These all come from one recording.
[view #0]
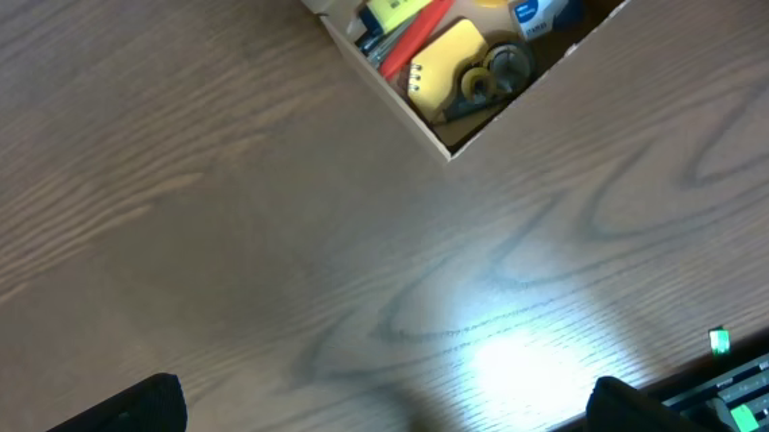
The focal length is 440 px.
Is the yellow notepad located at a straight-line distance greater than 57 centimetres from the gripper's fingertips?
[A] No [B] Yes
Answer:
A
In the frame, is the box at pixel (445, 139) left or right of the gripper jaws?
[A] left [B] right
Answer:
B
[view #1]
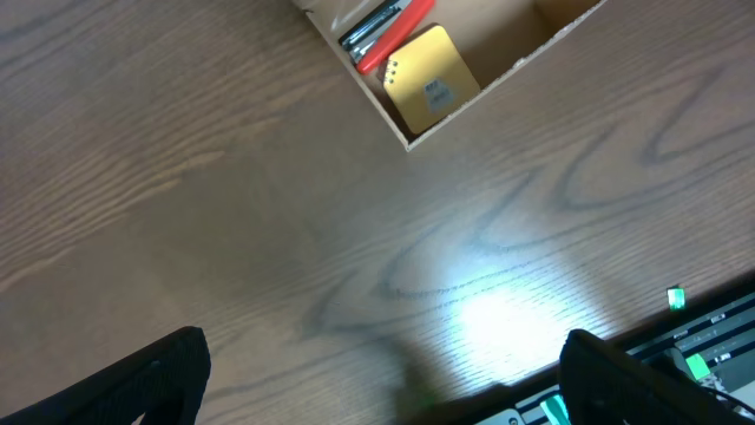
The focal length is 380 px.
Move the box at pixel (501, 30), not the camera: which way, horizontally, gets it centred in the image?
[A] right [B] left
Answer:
B
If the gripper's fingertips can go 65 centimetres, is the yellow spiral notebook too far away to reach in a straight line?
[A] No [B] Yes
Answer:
A
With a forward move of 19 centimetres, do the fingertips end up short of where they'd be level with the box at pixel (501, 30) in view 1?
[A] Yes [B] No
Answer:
A
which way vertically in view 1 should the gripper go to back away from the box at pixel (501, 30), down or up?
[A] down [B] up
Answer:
A
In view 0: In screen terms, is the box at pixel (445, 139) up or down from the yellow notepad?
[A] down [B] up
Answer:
A
